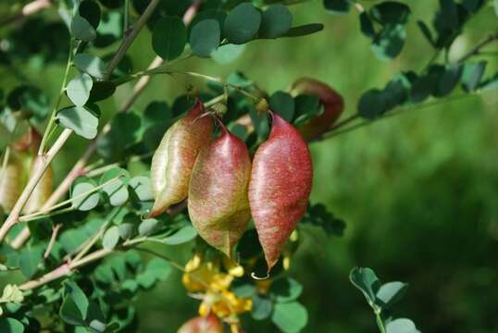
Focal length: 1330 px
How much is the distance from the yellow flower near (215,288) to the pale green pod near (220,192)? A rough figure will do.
roughly 125 millimetres
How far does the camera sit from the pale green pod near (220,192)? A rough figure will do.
roughly 520 millimetres
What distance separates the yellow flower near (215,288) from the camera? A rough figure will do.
roughly 635 millimetres
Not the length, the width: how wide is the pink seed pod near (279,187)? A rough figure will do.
roughly 24 millimetres
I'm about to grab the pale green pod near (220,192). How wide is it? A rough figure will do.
roughly 23 millimetres
